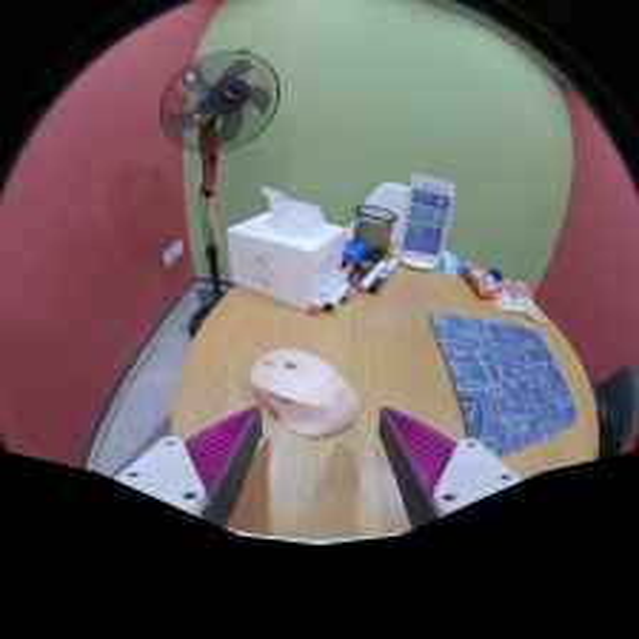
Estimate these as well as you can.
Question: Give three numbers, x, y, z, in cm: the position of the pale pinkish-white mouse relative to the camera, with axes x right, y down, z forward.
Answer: (-1.6, 6.2, 20.5)

